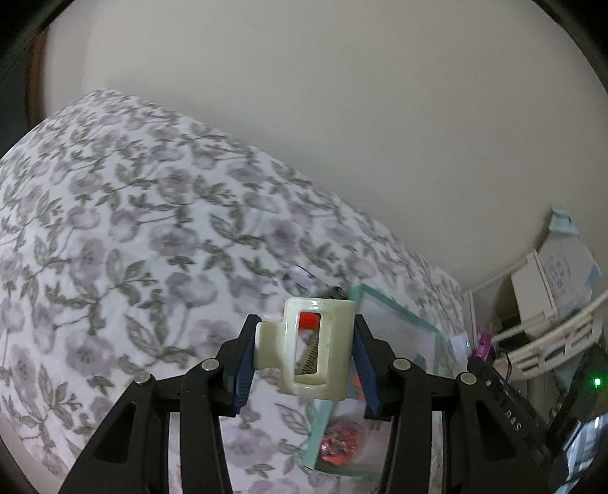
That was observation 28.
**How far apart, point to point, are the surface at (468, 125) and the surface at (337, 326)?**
The real-world distance between the surface at (468, 125) and the surface at (337, 326) is approximately 19.1 inches.

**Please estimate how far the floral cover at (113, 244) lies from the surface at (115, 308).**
As the crow flies, the floral cover at (113, 244) to the surface at (115, 308) is 3.6 inches.

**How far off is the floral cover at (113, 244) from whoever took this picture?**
Along the camera's viewing axis, the floral cover at (113, 244) is 9.5 inches out.

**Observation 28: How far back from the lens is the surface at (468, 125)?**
From the lens, the surface at (468, 125) is about 12.6 inches away.

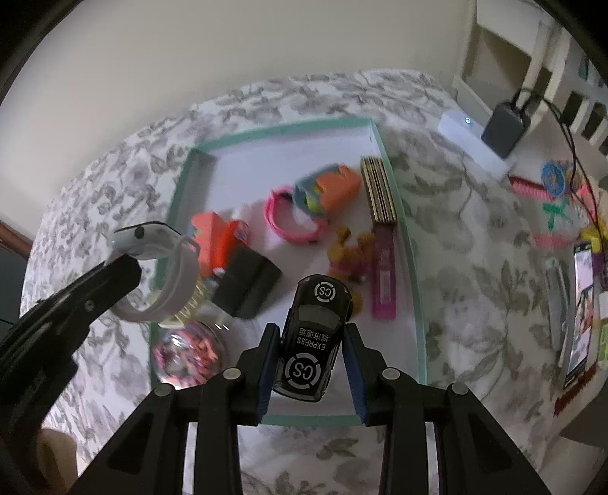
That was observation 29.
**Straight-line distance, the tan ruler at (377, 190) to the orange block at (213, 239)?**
The segment joining the tan ruler at (377, 190) and the orange block at (213, 239) has a length of 6.4 inches.

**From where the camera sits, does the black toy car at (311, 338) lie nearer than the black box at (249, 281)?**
Yes.

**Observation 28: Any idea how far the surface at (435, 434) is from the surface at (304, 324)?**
As the crow flies, the surface at (435, 434) to the surface at (304, 324) is 18.7 inches.

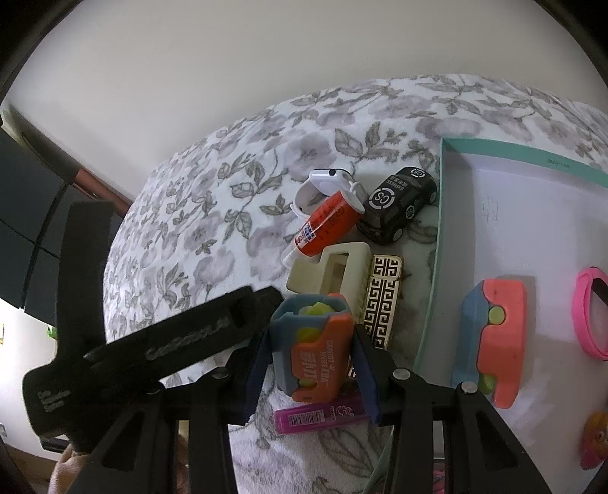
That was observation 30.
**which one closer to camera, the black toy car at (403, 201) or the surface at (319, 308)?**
Comparing the black toy car at (403, 201) with the surface at (319, 308), the nearer to the camera is the surface at (319, 308).

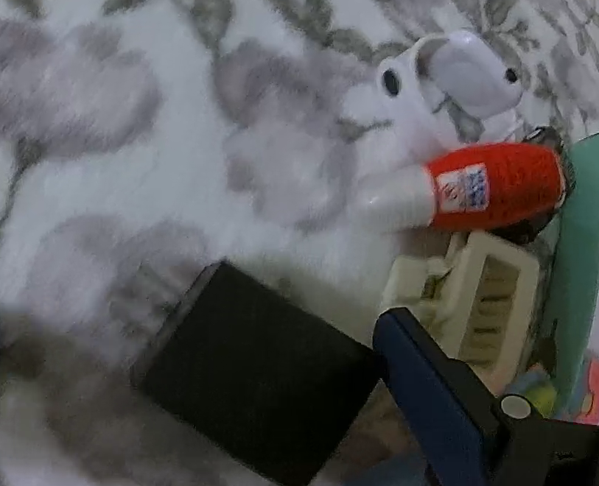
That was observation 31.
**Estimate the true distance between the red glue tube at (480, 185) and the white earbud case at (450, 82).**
A string stretched from the red glue tube at (480, 185) to the white earbud case at (450, 82) would measure 1.7 inches.

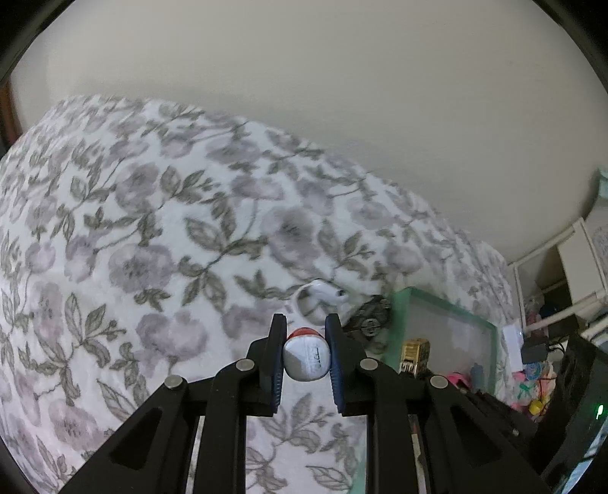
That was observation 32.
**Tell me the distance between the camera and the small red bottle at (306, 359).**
The small red bottle at (306, 359) lies at roughly 3.5 inches from the camera.

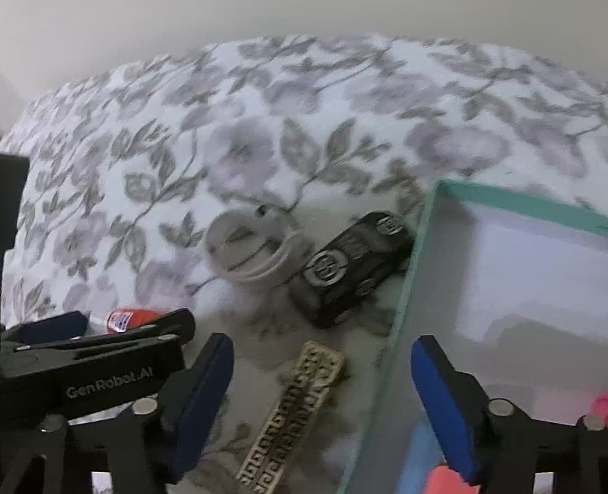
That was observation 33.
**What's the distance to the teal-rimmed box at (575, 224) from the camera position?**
The depth of the teal-rimmed box at (575, 224) is 5.8 inches.

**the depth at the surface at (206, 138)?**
The surface at (206, 138) lies at roughly 10.4 inches from the camera.

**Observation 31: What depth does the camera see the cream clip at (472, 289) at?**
The camera sees the cream clip at (472, 289) at a depth of 5.0 inches.

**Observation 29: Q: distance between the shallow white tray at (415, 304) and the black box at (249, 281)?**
As the crow flies, the shallow white tray at (415, 304) to the black box at (249, 281) is 5.0 inches.

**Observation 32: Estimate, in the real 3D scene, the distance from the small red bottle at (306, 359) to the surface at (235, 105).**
Between the small red bottle at (306, 359) and the surface at (235, 105), the distance is 15.6 inches.

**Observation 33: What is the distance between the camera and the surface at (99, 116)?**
Along the camera's viewing axis, the surface at (99, 116) is 14.5 inches out.

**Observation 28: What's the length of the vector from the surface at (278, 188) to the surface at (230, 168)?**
The distance from the surface at (278, 188) to the surface at (230, 168) is 3.9 inches.

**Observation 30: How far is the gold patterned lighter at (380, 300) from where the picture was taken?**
The z-distance from the camera to the gold patterned lighter at (380, 300) is 5.3 inches.

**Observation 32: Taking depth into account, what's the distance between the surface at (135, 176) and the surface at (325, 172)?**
As the crow flies, the surface at (135, 176) to the surface at (325, 172) is 10.4 inches.

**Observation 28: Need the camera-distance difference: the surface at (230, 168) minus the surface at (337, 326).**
Along the optical axis, the surface at (230, 168) is offset behind the surface at (337, 326) by 11.4 inches.

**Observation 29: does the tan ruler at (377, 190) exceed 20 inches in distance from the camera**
No.

